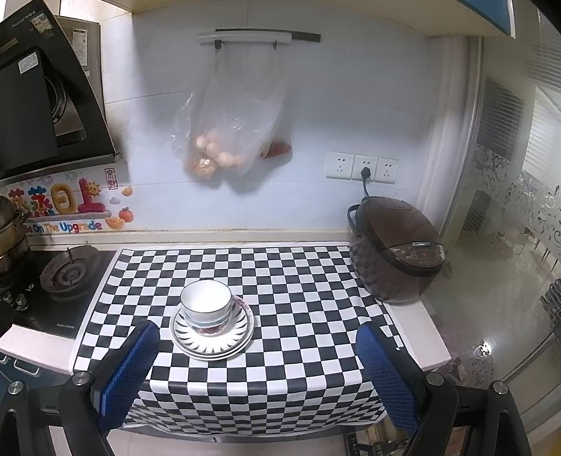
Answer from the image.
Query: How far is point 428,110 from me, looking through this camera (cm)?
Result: Around 73.1 cm.
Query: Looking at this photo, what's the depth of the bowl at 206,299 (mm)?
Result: 520 mm.
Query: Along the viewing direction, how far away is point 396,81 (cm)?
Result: It's 67.8 cm away.
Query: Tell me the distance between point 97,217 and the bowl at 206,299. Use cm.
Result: 63.7 cm
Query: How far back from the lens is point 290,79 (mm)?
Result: That's 660 mm.
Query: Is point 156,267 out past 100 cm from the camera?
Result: No.
